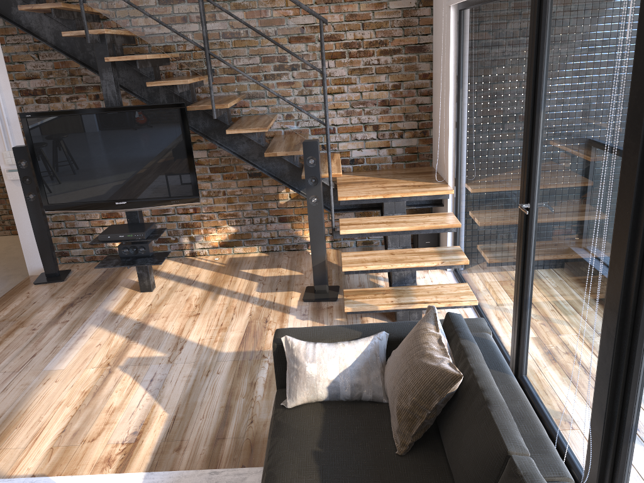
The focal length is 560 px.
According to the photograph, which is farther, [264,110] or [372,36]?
[372,36]

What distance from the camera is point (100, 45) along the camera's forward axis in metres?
3.98

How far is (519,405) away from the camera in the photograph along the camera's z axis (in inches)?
77.6

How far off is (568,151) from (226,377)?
7.32 feet

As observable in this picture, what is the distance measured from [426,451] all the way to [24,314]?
3.56 metres

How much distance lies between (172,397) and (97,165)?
1.93 m

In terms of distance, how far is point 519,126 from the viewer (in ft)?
9.41

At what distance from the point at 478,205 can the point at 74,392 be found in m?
2.81

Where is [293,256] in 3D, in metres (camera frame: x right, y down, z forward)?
(-0.27, 0.06, 5.21)

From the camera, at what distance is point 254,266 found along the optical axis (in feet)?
16.5

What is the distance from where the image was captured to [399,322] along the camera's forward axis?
8.57ft

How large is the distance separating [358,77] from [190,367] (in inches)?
112

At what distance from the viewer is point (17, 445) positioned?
2.86 m

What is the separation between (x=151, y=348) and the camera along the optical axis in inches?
147

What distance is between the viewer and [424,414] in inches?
81.1

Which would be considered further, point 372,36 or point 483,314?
point 372,36

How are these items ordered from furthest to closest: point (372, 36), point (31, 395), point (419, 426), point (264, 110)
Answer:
point (372, 36), point (264, 110), point (31, 395), point (419, 426)

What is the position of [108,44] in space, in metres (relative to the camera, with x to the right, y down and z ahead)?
(-1.53, -1.48, 4.01)

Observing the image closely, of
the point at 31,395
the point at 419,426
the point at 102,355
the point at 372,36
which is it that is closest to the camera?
the point at 419,426

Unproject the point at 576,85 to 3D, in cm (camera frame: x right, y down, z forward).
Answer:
(101, -65, 222)

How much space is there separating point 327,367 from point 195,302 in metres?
2.26

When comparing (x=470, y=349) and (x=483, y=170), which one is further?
(x=483, y=170)

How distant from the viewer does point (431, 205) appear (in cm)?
467
